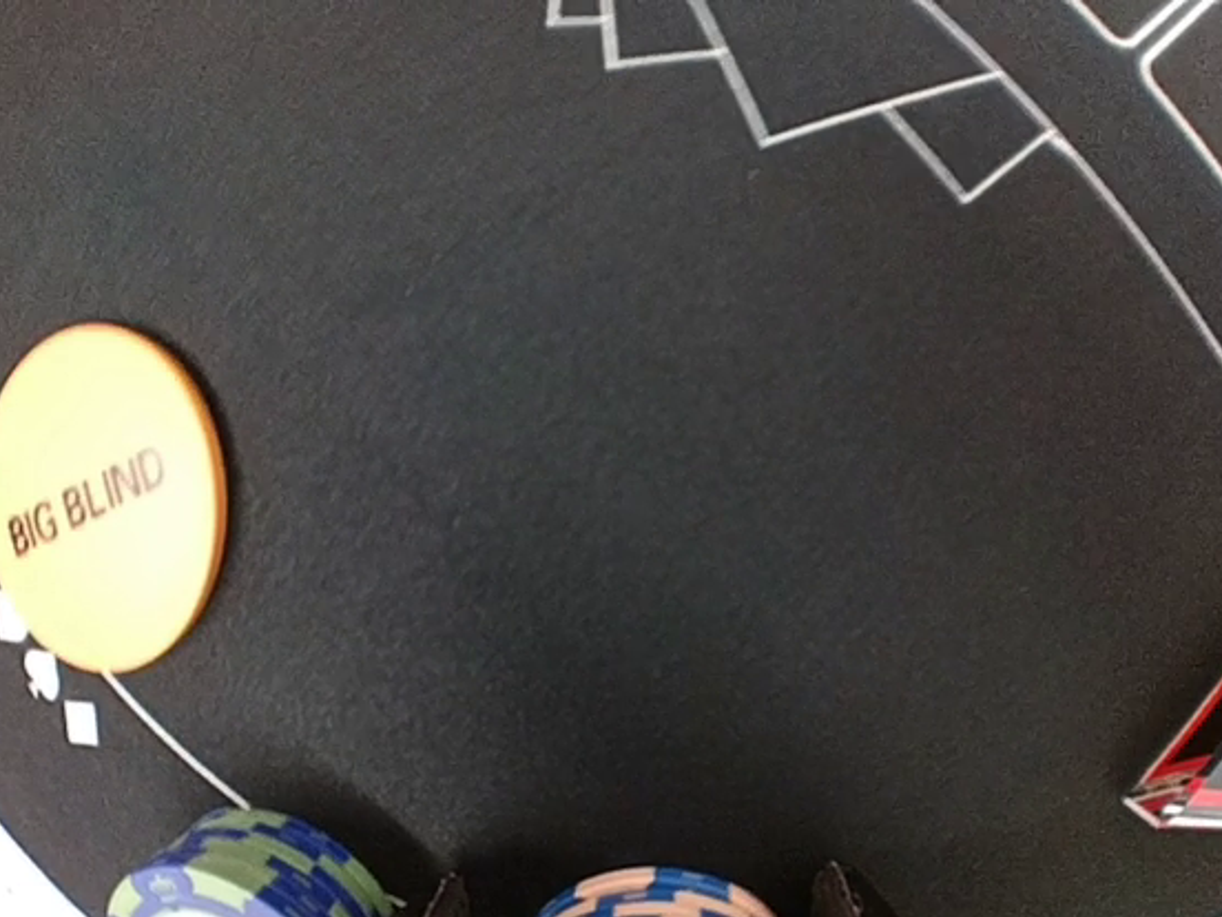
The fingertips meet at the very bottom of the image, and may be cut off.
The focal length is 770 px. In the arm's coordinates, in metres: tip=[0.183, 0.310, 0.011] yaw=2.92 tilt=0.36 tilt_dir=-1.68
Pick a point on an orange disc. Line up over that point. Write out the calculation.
Orange disc: pixel (105, 464)
Where the gripper would land: (643, 913)
Offset right in the image ≈ -0.072 m
Offset up in the image ≈ 0.062 m
Image right, in the arm's axes = (cos(yaw), sin(yaw)) = (cos(2.92), sin(2.92)) = (-0.976, 0.220)
Image up, in the arm's axes = (-sin(yaw), cos(yaw)) = (-0.220, -0.976)
Move = offset right * image right + offset up * image up = -0.072 * (-0.976, 0.220) + 0.062 * (-0.220, -0.976) = (0.057, -0.076) m
Goal = tip + move = (0.183, 0.310) + (0.057, -0.076) = (0.240, 0.234) m
Length of the move = sqrt(0.057^2 + (-0.076)^2) = 0.095 m
Lined up before the move (within 0.02 m)? 0.095 >= 0.02, so no
